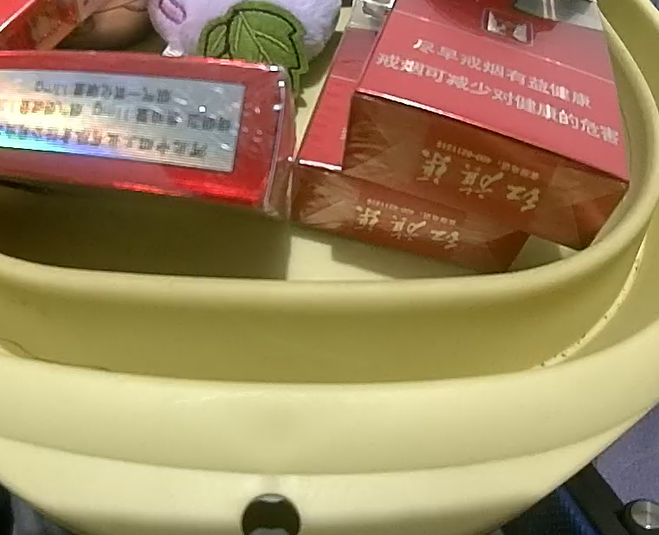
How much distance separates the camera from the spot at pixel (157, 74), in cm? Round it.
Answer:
7 centimetres
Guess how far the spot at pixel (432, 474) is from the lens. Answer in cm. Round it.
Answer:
6 centimetres
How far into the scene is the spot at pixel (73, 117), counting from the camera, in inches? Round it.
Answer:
3 inches
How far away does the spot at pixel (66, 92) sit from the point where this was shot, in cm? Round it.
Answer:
7 centimetres
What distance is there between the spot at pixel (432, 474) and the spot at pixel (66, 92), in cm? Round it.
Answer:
7 centimetres
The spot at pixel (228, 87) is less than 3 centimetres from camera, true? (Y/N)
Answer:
N
